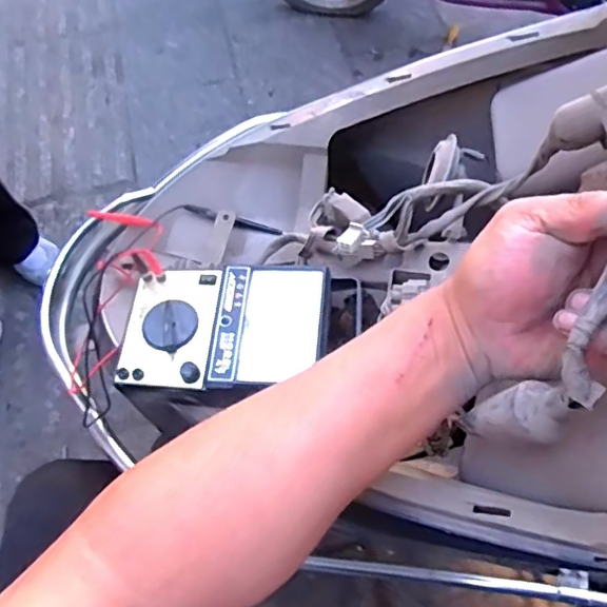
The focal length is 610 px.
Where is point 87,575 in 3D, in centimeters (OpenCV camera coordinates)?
(-10.6, 13.4, 29.9)

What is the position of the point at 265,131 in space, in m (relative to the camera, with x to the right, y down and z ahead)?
(-0.040, -0.179, 0.629)

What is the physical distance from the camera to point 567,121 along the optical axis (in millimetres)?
410

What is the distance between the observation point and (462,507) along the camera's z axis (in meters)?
0.388

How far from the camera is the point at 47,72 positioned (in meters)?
1.676

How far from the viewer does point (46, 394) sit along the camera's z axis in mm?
1212

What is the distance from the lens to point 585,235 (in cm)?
31.1

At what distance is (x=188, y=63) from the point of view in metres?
1.698

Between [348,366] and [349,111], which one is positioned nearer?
[348,366]

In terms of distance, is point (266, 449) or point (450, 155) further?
point (450, 155)

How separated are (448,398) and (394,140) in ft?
1.270

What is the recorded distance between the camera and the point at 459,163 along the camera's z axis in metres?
0.536

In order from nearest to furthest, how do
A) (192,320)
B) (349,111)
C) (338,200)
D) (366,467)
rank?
(366,467)
(192,320)
(338,200)
(349,111)

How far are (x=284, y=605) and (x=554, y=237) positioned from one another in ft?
2.836

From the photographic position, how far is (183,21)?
1806 mm

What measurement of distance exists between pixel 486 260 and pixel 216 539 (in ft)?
0.674

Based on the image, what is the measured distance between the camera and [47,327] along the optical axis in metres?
0.675

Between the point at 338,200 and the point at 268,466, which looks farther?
the point at 338,200

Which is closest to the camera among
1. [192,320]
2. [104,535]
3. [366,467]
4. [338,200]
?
[104,535]

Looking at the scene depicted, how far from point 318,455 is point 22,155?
1449mm

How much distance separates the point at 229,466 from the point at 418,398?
0.113 meters

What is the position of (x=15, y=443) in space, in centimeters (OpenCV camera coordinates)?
(-55.1, 26.7, 116.0)

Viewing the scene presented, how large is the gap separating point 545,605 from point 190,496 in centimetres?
89.9
